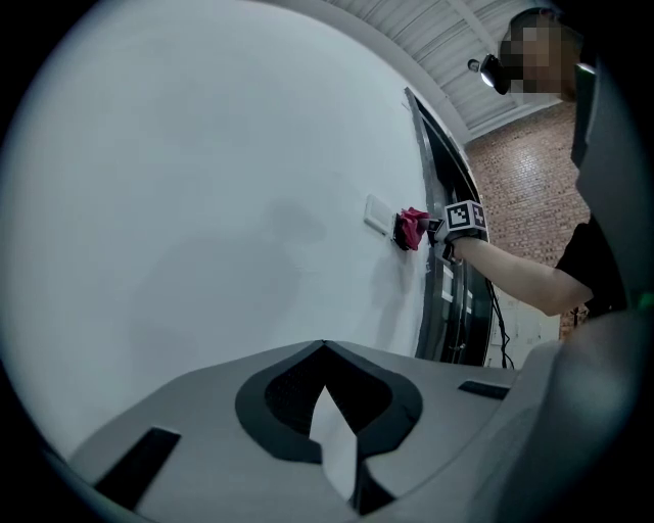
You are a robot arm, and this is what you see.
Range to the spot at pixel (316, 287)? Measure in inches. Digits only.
10.6
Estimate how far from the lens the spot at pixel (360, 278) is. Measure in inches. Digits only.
12.8
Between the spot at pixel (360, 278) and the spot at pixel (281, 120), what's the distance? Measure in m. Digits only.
0.404
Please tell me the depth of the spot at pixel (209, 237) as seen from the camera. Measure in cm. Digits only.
19.4
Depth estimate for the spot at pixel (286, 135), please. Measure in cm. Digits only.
28.1
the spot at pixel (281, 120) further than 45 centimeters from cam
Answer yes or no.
No
